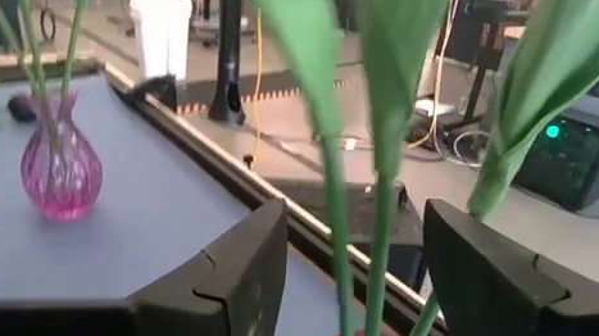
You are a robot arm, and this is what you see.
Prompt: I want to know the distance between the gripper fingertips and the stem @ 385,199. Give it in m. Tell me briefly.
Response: The gap between the jaw tips and the stem @ 385,199 is about 0.008 m.

